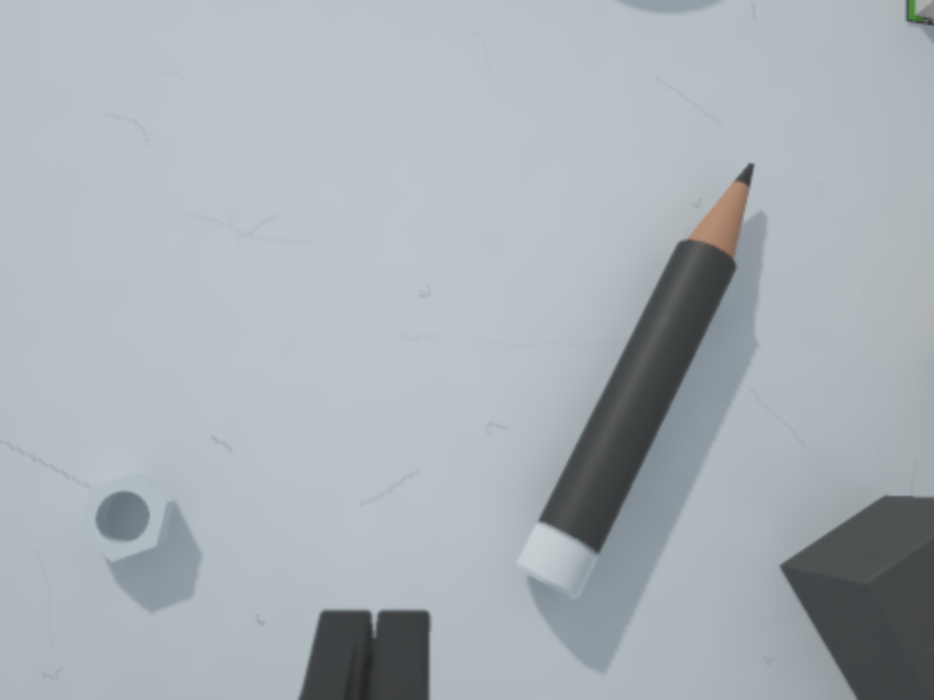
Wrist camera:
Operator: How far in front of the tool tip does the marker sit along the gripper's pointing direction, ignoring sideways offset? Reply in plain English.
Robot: That'd be 5.1 cm.
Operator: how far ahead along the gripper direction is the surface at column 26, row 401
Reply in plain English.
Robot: 5.1 cm in the pointing direction.
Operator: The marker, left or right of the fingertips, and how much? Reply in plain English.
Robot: Best guess: 5.5 cm to the right.
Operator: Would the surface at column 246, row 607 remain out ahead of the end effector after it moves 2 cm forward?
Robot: Yes
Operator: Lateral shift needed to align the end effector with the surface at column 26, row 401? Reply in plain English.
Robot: Best guess: 8.0 cm to the left.
